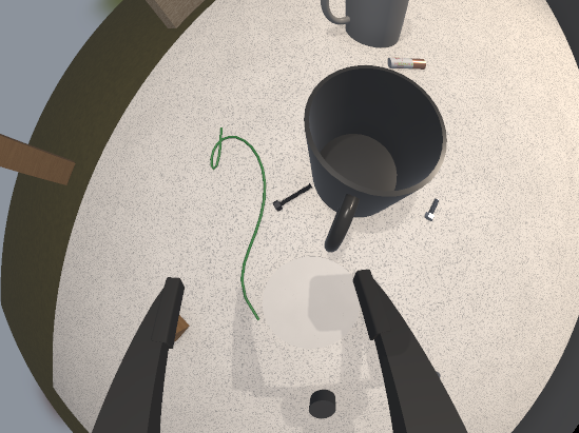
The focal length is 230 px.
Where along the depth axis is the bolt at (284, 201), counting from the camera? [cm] I'd say 22.6 centimetres.
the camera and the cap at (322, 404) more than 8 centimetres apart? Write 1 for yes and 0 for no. 1
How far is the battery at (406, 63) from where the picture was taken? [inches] That's 8.6 inches.
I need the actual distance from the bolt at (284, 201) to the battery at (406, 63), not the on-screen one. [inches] It's about 9.0 inches.
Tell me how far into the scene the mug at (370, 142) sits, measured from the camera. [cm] Roughly 22.3 centimetres from the viewpoint.
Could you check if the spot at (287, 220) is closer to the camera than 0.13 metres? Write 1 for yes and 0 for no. 0
